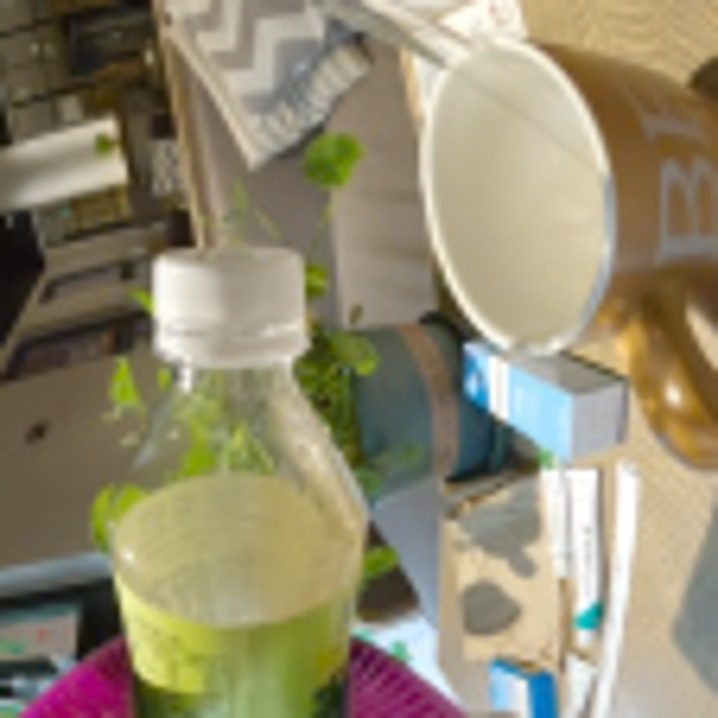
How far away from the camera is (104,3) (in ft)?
14.998

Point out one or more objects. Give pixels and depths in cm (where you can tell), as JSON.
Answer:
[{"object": "clear plastic bottle", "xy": [231, 543]}, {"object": "brown-handled mug", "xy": [549, 212], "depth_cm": 16.1}]

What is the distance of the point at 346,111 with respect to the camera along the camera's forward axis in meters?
1.102

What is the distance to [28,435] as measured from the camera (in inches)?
95.89

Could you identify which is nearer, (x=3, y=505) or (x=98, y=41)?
(x=3, y=505)

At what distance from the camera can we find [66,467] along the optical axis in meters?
2.125

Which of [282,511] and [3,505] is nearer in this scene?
[282,511]

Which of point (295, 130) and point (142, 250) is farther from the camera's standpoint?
point (142, 250)

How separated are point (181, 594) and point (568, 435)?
230 mm

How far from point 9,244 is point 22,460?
12.659 feet

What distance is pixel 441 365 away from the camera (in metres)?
0.398

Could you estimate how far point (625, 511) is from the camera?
0.926 ft

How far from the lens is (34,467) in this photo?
2.145m

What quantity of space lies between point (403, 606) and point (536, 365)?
104.1cm

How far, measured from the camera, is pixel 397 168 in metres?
0.971

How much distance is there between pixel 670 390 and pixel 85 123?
5.144m

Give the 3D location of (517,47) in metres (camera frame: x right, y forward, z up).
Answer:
(0.042, 0.115, 0.075)

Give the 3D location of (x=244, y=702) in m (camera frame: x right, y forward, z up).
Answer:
(-0.021, 0.095, -0.069)
